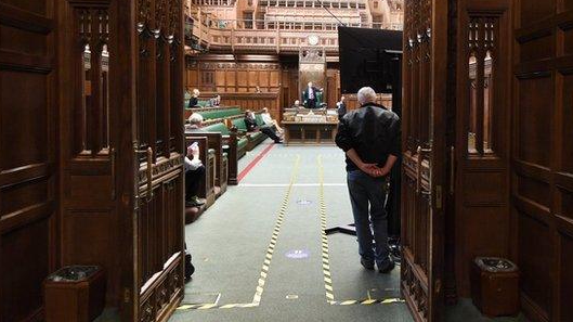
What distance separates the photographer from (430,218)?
8.16ft

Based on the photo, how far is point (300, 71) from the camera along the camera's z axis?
16.7m

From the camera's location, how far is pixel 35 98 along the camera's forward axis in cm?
297

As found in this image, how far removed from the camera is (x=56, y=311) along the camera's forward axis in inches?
121

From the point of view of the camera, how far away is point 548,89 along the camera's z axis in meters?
2.41

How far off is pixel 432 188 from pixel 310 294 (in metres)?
1.47

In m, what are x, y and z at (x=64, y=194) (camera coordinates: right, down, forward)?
(-1.45, 0.20, 3.23)

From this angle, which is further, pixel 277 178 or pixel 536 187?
pixel 277 178

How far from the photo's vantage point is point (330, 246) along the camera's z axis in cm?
444

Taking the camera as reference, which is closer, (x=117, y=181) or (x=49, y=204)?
(x=117, y=181)

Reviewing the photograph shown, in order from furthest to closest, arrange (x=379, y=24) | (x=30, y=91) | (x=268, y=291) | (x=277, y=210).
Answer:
(x=379, y=24), (x=277, y=210), (x=268, y=291), (x=30, y=91)

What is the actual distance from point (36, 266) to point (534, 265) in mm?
3155

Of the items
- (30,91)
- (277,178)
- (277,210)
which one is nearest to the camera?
(30,91)

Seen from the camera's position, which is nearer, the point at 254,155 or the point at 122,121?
the point at 122,121

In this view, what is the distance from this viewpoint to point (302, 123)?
13083 mm

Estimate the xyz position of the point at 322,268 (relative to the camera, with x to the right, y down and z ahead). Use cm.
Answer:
(34, 92, 391)

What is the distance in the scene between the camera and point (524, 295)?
9.24 feet

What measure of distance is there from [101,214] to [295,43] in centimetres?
1473

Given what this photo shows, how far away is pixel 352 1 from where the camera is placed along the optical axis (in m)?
19.7

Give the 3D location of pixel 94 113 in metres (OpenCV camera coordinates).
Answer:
(-1.27, -0.34, 3.18)

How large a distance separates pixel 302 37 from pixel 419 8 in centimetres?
1449

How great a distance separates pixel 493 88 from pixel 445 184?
3.26ft

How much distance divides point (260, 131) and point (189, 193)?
793 cm
